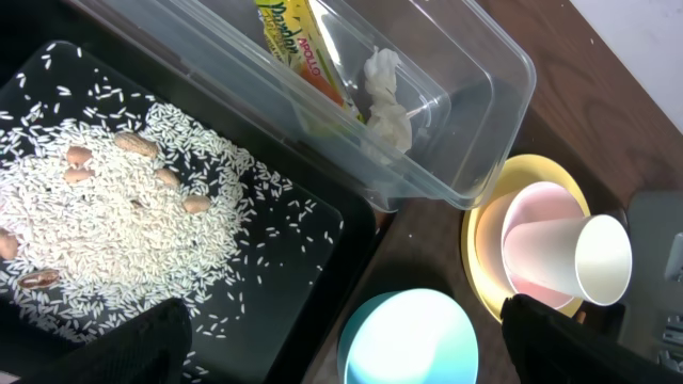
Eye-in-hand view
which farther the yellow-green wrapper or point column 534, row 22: point column 534, row 22
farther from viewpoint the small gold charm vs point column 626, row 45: no small gold charm in view
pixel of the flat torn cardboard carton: not in view
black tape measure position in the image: can't see any black tape measure
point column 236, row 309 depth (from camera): 25.9 cm
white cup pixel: column 598, row 261
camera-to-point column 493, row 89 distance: 28.3 cm
